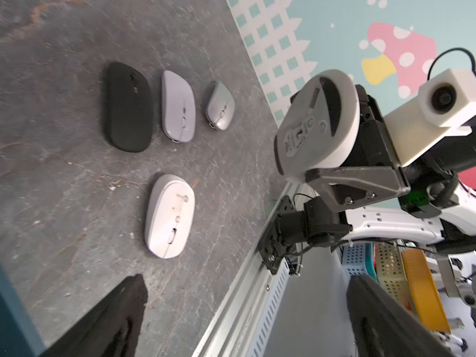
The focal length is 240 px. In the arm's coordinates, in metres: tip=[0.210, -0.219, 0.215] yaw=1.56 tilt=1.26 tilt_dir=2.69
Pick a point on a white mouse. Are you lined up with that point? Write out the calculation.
White mouse: pixel (171, 201)
Going straight down, the gripper lands at: (48, 306)
Gap right in the image ≈ 0.081 m
Gap up in the image ≈ 0.105 m
Image right, in the arm's axes = (cos(yaw), sin(yaw)) = (cos(1.56), sin(1.56)) = (0.011, 1.000)
Image up, in the arm's axes = (-sin(yaw), cos(yaw)) = (-1.000, 0.011)
Move = gap right × image right + gap up × image up = 0.081 × (0.011, 1.000) + 0.105 × (-1.000, 0.011) = (-0.104, 0.082) m
New position = tip + move = (0.210, -0.219) + (-0.104, 0.082) = (0.106, -0.137) m
Distance to move = √((-0.104)² + 0.082²) = 0.132 m
Lined up (within 0.02 m)? 0.132 ≥ 0.02, so no
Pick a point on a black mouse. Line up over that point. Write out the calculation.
Black mouse: pixel (131, 103)
Going straight down, the gripper lands at: (48, 306)
Gap right in the image ≈ 0.002 m
Gap up in the image ≈ 0.198 m
Image right, in the arm's axes = (cos(yaw), sin(yaw)) = (cos(1.56), sin(1.56)) = (0.011, 1.000)
Image up, in the arm's axes = (-sin(yaw), cos(yaw)) = (-1.000, 0.011)
Move = gap right × image right + gap up × image up = 0.002 × (0.011, 1.000) + 0.198 × (-1.000, 0.011) = (-0.198, 0.004) m
New position = tip + move = (0.210, -0.219) + (-0.198, 0.004) = (0.012, -0.215) m
Distance to move = √((-0.198)² + 0.004²) = 0.198 m
Already lined up (within 0.02 m)? 0.198 ≥ 0.02, so no
